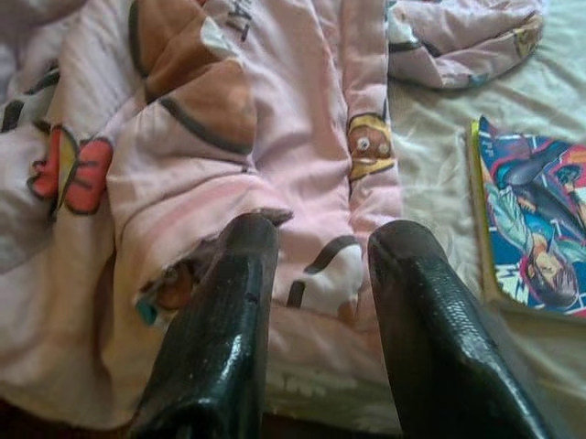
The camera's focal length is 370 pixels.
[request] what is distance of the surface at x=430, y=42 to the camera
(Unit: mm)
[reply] 406 mm
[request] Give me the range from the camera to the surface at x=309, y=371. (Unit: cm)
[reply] 27.5 cm
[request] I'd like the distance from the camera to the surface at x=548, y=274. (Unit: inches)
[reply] 11.6 in
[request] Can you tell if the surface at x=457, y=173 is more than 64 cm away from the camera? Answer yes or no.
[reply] no
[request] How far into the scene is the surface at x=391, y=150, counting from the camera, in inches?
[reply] 13.1 in
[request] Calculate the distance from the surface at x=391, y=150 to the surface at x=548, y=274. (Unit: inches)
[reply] 6.4 in
